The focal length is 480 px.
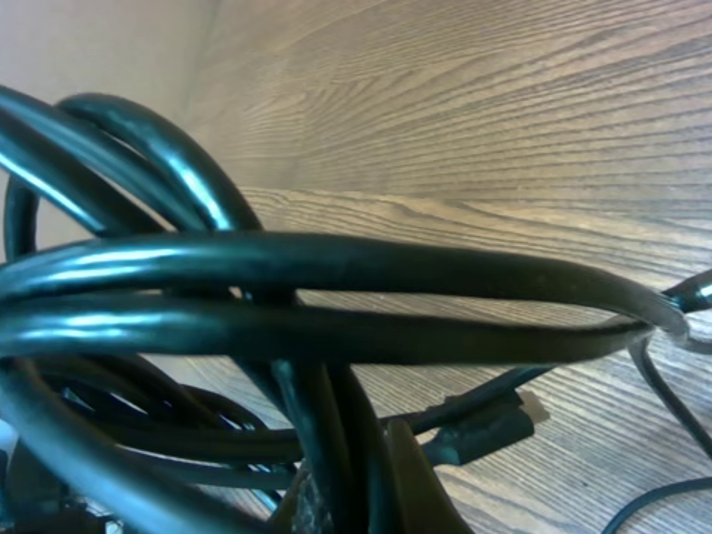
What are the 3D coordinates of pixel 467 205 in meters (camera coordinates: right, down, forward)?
(0.081, -0.044, 0.344)

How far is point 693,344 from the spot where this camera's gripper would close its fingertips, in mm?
196

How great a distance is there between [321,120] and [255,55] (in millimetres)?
285

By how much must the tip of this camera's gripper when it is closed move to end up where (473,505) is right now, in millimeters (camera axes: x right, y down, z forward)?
(65, 107, 187)

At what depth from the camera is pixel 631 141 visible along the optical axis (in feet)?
0.866

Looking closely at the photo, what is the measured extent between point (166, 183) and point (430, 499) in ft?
0.184

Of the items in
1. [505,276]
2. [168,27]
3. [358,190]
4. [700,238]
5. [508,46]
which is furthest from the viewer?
[168,27]

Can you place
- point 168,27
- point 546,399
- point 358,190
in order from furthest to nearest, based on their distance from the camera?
point 168,27
point 358,190
point 546,399

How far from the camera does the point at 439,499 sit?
0.063 metres

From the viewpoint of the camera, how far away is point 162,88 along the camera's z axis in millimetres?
925

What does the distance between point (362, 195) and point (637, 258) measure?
9.86 inches

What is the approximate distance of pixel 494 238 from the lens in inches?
12.58

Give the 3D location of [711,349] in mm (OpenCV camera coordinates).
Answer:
(164, 38, 211)

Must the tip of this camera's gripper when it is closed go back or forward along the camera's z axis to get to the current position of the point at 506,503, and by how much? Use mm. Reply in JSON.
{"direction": "forward", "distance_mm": 172}

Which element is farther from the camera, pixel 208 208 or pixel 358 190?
pixel 358 190

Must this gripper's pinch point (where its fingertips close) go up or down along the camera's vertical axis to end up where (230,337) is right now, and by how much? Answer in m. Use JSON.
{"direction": "up", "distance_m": 0.026}

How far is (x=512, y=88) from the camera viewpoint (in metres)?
0.340

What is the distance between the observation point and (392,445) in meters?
0.077

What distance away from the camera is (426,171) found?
0.386 meters

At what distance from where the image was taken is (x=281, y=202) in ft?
1.835

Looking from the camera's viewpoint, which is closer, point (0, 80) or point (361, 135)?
point (361, 135)

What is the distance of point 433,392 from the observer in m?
0.325

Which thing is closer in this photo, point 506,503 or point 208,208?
point 208,208

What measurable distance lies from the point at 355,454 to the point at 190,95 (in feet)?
3.295

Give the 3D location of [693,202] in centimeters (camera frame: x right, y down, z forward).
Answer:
(17.0, -3.3, 23.2)

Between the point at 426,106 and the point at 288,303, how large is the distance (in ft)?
1.252
